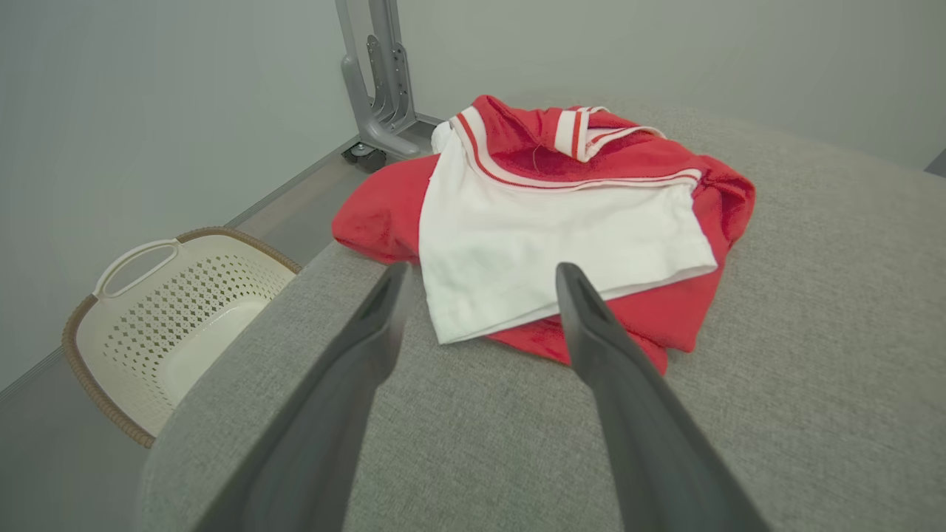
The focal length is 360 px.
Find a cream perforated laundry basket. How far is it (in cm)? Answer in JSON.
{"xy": [169, 318], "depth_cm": 51.9}
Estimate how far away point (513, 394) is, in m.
0.160
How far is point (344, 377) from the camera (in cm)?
7.1
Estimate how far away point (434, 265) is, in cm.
17.9
